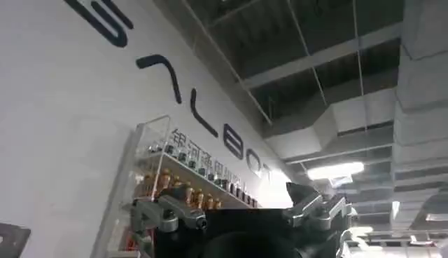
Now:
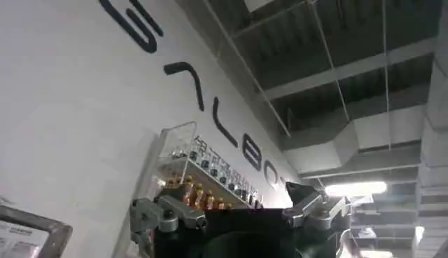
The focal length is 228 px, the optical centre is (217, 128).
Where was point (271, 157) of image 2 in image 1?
[253, 145]
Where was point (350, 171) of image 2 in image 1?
[330, 154]
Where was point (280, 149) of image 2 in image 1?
[262, 137]
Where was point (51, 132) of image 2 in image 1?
[15, 134]
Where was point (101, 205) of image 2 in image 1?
[76, 205]
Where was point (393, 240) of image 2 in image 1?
[373, 215]
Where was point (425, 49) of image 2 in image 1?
[393, 33]
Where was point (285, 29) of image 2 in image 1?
[260, 16]
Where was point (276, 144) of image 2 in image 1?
[257, 132]
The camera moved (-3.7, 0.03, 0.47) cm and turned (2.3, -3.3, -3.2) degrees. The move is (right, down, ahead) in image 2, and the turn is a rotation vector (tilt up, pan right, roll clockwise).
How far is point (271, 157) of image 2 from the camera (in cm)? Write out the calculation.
Same point in image 1: (253, 145)
Lens distortion: small
Corrected for the turn = (253, 145) rotated by (-2.3, 3.3, 3.2) degrees = (265, 157)
Parallax in x = 265 - 271 = -6 px, too small to triangulate
Depth ≈ 162.9 cm
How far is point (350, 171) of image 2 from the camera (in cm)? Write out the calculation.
Same point in image 1: (330, 154)
Lens distortion: small
Corrected for the turn = (330, 154) rotated by (-2.3, 3.3, 3.2) degrees = (346, 171)
Parallax in x = 346 - 350 = -4 px, too small to triangulate
Depth ≈ 198.0 cm
